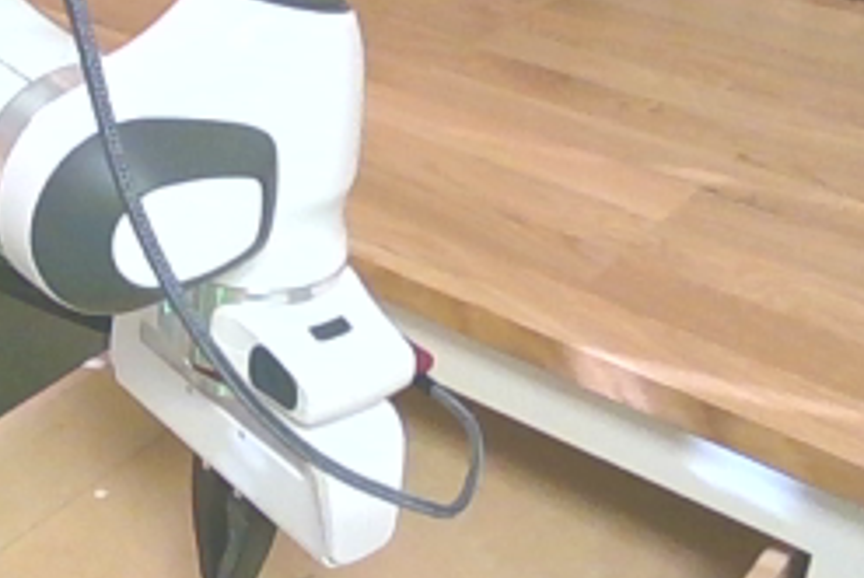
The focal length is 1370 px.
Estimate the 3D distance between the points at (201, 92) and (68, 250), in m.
0.083
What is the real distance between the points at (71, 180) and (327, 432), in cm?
16.9
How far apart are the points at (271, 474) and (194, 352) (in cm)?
7.1
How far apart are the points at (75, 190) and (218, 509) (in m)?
0.256
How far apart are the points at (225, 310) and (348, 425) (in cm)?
7.5
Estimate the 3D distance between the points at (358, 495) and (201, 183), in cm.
17.0
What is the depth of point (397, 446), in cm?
62.2
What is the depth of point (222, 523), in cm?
71.1
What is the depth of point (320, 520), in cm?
62.4
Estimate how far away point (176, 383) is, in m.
0.699
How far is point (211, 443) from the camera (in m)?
0.685
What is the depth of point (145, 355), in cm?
71.8
